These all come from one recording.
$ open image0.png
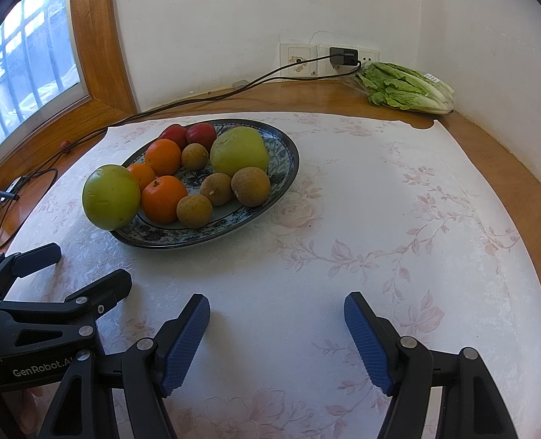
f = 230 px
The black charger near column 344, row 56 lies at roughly 39.4 centimeters from the camera.
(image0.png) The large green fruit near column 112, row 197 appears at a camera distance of 12.2 centimeters.
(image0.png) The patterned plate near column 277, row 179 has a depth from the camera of 18.0 centimeters.
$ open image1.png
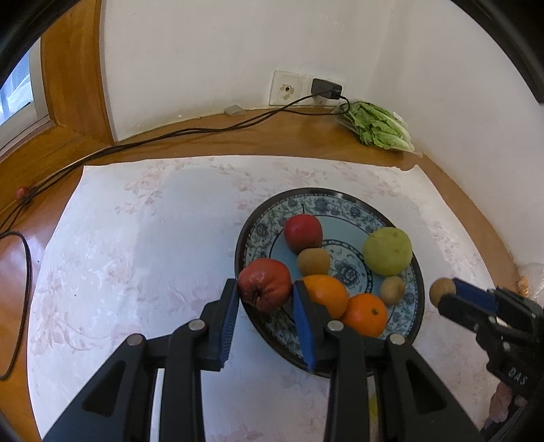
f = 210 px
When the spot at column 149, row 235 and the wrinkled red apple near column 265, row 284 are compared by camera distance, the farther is the spot at column 149, row 235.
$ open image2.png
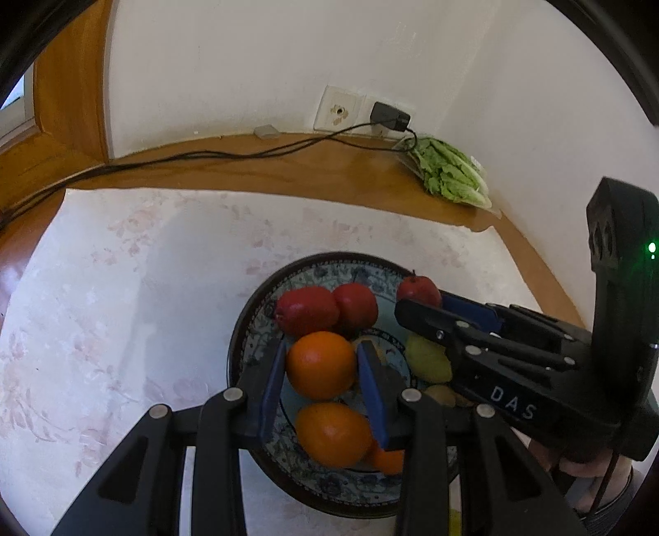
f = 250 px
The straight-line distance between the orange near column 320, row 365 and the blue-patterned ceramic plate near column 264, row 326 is 4.6 centimeters.
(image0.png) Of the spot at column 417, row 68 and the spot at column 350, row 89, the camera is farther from the spot at column 417, row 68.
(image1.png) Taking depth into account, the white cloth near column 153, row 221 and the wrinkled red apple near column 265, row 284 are 12.9 centimeters apart.
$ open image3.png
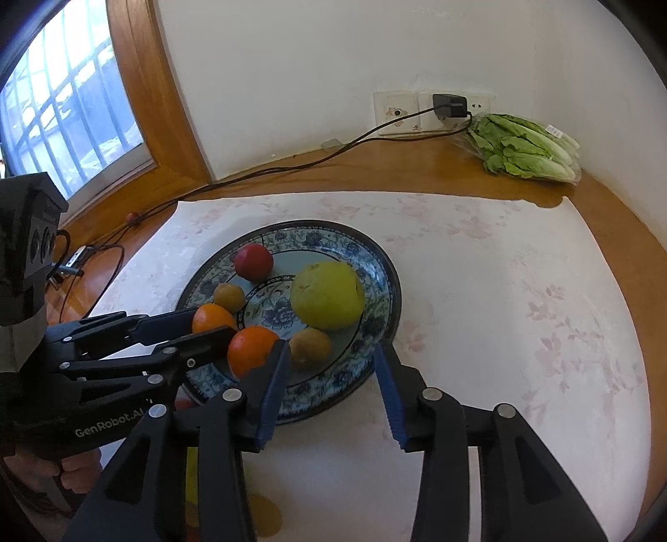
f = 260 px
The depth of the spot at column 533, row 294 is 15.4 centimeters.
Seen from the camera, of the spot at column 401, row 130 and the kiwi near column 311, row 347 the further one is the spot at column 401, row 130.
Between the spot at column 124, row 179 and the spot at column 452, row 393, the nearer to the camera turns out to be the spot at column 452, row 393.
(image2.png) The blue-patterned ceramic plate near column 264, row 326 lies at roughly 14.1 centimeters from the camera.
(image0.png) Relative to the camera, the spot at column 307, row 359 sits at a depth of 9.9 centimeters.
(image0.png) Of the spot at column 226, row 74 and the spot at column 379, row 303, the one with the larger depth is the spot at column 226, row 74.
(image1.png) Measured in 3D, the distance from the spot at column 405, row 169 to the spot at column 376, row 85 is 41.3 centimeters.
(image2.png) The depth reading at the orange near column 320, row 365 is 11.0 centimeters.
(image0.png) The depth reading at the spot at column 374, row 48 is 44.5 centimeters.
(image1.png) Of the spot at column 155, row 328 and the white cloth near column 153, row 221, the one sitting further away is the white cloth near column 153, row 221.
